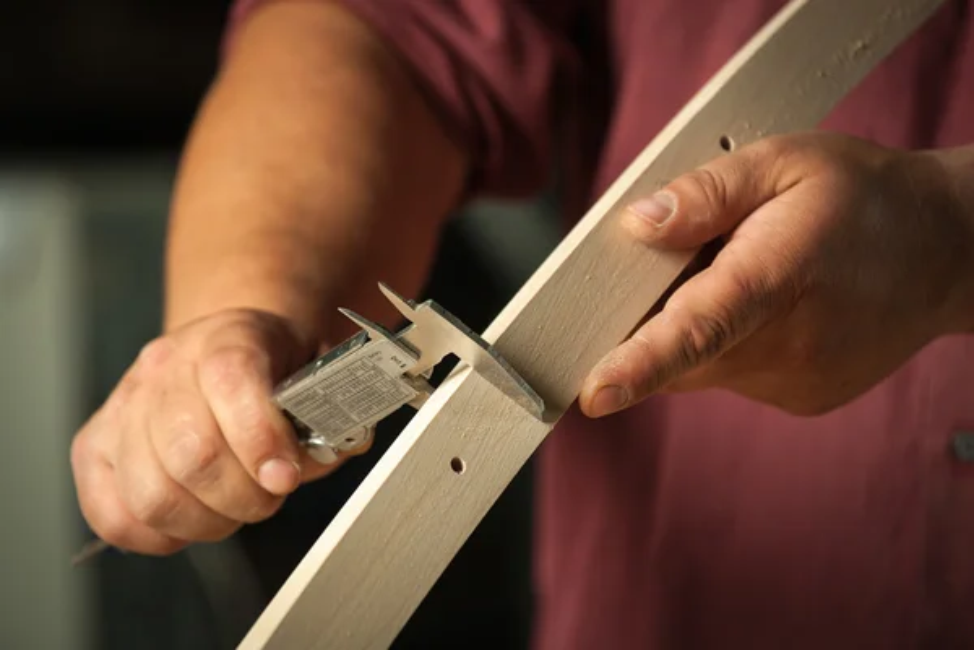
Operator: How far into the scene is the metal caliper tip at x=463, y=345, counting from the camera?
Robot: Approx. 63.4 centimetres.
Operator: Hey, which is nearer the camera, the spot at x=570, y=556 or the spot at x=656, y=338?
Robot: The spot at x=656, y=338.
Operator: Estimate how far from the lens the spot at x=575, y=502 is.
Robot: Approx. 93.1 centimetres.
Operator: Depth reading at the spot at x=642, y=192?
Robot: Approx. 68.6 centimetres.
